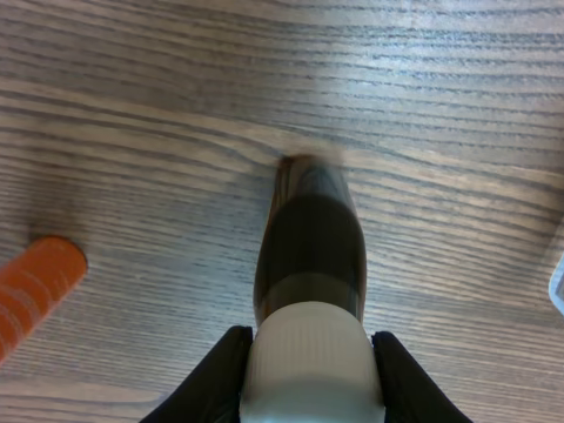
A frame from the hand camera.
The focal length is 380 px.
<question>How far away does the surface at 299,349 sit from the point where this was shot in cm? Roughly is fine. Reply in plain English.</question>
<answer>Its depth is about 7 cm.</answer>
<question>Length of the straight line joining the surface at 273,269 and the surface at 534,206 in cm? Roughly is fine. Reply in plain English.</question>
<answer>Estimated: 14 cm.</answer>
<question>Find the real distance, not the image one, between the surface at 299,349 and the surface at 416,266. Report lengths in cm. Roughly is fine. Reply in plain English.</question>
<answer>Looks like 13 cm.</answer>
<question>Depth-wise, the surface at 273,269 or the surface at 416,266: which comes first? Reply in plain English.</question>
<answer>The surface at 273,269, it seems.</answer>
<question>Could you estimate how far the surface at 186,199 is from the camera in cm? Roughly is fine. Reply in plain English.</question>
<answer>18 cm from the camera.</answer>
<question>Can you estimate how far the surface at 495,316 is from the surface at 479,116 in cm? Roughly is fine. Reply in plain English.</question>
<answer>About 11 cm, straight-line.</answer>
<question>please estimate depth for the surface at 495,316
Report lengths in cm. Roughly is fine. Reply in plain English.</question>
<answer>Estimated at 19 cm.</answer>
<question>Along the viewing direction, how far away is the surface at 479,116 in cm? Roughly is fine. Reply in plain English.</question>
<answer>About 16 cm from the camera.</answer>
